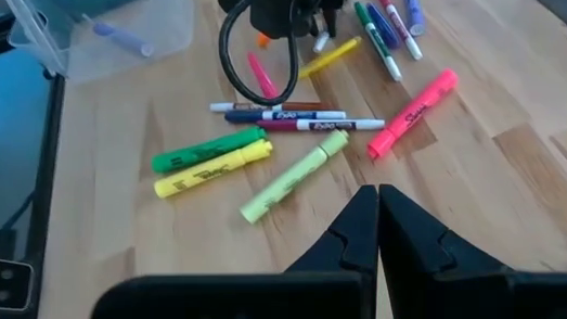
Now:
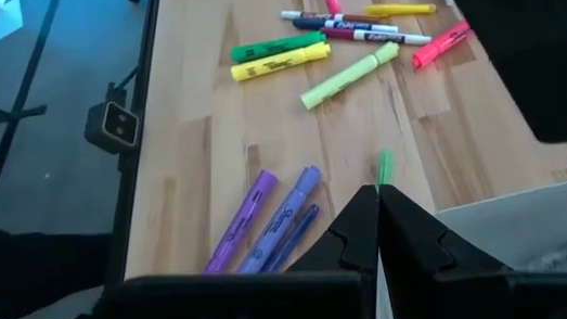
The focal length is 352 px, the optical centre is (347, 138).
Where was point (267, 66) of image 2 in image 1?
[199, 176]
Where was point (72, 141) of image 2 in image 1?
out of view
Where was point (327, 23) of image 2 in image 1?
[265, 114]
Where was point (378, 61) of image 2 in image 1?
[327, 152]
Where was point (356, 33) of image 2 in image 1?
[299, 123]
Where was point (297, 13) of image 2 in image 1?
[229, 105]
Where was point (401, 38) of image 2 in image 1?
[352, 125]
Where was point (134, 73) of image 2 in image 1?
[29, 202]
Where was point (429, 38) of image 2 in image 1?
[383, 122]
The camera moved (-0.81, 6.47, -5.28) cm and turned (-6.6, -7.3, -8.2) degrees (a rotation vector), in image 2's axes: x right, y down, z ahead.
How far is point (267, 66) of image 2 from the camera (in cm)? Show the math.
In image 1: (199, 176)
Lens distortion: small
Without the rotation = (199, 176) rotated by (6.6, 7.3, 8.2) degrees = (249, 117)
Shift in y = 117 − 66 = 51 px
Pixels from centre = 117 − 138 = -21 px
Depth = (focal length × move down − pixels from centre × move ahead) ÷ shift = (352 × 6.47 − (-21) × (-5.28)) ÷ 51 = (2277.44 − 110.88) ÷ 51 = 2166.56 ÷ 51 = 42.5 cm
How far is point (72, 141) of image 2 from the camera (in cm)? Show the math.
In image 1: out of view, so can't triangulate
Depth ≈ 167.5 cm
